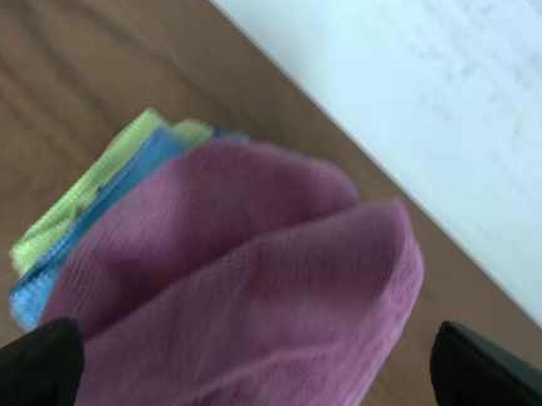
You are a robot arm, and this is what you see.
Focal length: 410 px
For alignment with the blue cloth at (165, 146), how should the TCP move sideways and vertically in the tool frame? Left by 1.6 inches, up by 0.3 inches
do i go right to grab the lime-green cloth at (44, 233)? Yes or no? No
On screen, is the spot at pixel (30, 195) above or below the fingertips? Above
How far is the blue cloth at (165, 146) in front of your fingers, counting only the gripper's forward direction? 4.5 inches
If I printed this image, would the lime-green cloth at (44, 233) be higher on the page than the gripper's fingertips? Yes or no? Yes
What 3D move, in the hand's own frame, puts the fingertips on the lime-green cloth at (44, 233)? Left by 3.9 inches, down by 1.2 inches, forward by 3.8 inches
